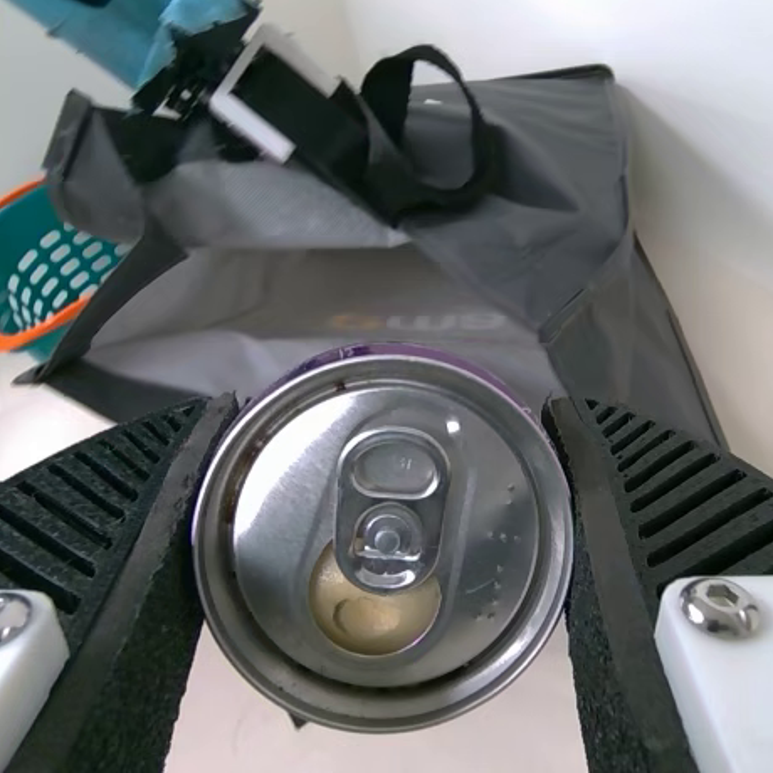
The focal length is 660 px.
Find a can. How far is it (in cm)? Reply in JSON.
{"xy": [382, 520], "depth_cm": 9.1}
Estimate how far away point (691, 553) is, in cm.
7.7
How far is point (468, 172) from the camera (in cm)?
28.6
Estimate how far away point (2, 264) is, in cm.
67.9
